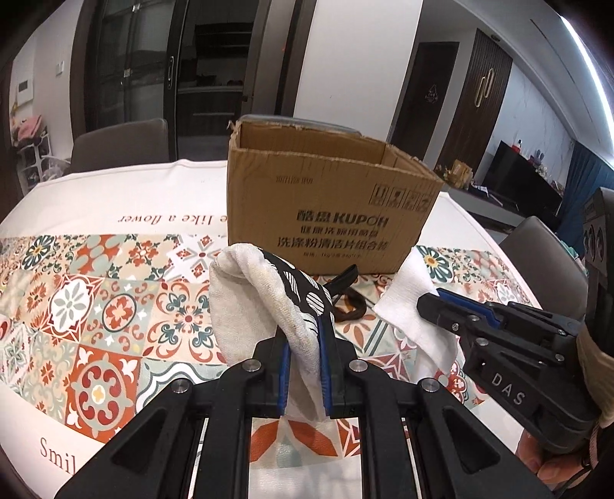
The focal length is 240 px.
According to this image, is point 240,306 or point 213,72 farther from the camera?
point 213,72

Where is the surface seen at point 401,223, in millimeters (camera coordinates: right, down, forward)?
(113, -43, 257)

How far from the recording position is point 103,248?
0.862 feet

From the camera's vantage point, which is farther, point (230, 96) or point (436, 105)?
point (230, 96)

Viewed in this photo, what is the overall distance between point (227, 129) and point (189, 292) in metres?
3.211

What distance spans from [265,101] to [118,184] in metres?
1.164

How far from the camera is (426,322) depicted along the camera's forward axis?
0.494ft

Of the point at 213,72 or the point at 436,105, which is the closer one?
the point at 436,105

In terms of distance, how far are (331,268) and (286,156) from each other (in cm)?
15.4

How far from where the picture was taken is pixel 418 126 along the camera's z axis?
2474mm

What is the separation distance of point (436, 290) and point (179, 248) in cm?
30.7

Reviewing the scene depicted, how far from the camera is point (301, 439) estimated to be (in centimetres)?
15.9

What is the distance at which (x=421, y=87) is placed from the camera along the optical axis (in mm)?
2248

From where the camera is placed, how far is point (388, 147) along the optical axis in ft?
1.061

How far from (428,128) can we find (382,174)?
2.935 metres

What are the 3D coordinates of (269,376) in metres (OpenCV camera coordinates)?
(-0.012, 0.039, 0.072)

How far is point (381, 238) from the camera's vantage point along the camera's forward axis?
0.880ft

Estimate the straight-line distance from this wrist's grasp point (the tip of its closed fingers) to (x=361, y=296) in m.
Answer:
0.150

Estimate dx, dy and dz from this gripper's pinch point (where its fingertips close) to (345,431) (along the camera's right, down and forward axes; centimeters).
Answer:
(3.6, 11.6, 3.8)

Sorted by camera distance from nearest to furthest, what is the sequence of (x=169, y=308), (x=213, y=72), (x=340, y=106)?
1. (x=169, y=308)
2. (x=340, y=106)
3. (x=213, y=72)

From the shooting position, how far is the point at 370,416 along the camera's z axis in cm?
5.3

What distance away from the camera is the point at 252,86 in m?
1.169

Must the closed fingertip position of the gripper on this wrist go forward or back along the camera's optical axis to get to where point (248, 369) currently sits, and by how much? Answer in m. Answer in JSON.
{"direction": "back", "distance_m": 0.057}

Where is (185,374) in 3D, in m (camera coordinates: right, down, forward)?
(-0.110, 0.105, 0.181)

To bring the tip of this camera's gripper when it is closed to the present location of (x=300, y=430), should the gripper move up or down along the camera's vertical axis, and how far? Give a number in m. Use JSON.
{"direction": "down", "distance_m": 0.110}

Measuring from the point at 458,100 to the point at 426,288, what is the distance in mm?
2766

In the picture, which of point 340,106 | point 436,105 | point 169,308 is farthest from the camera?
point 436,105
